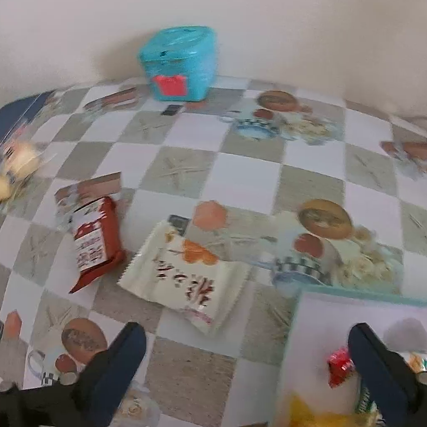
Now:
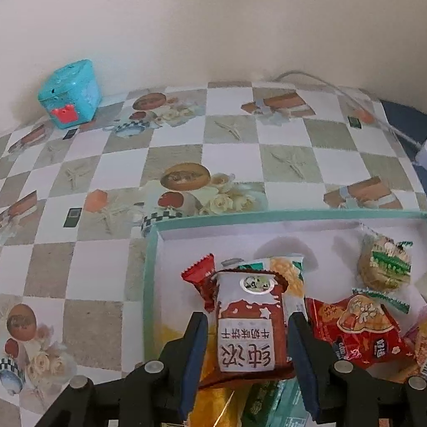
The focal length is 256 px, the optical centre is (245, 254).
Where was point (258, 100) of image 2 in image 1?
[396, 141]
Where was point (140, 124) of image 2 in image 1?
[267, 127]
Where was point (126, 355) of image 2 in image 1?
[228, 417]
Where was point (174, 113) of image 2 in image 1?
[309, 126]
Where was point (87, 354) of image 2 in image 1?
[178, 405]
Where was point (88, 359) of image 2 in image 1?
[178, 412]
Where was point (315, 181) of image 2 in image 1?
out of view
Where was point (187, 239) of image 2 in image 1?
[326, 303]
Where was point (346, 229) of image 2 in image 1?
out of view
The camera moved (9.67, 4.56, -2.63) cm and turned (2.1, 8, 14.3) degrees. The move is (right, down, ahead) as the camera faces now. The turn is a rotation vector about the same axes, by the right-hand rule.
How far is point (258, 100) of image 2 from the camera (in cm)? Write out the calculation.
Same point in image 1: (396, 141)
Lens distortion: too large to triangulate
Depth ≈ 31.7 cm
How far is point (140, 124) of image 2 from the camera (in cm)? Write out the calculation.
Same point in image 1: (267, 127)
Lens distortion: too large to triangulate
Depth ≈ 29.4 cm
